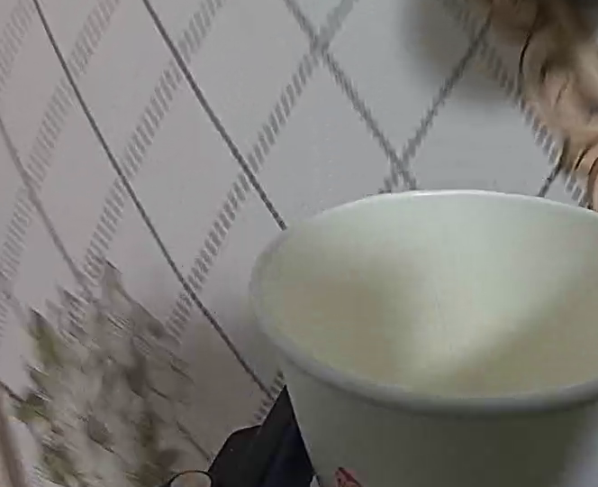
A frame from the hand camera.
Depth of the point at <198, 127> from the viewer? -> About 24.6 cm.
For the point at <394, 445> and the point at <422, 187>, which is farther from the camera? -> I'd go with the point at <422, 187>.
Report the depth value at the point at <396, 165>. -> It's 22.6 cm away.
What depth would a depth sensor at the camera report for the point at <258, 207>? -> About 24.5 cm from the camera.
Please compute the straight-line distance between the point at <396, 165> and the point at <203, 153>. -> Around 8.8 cm.
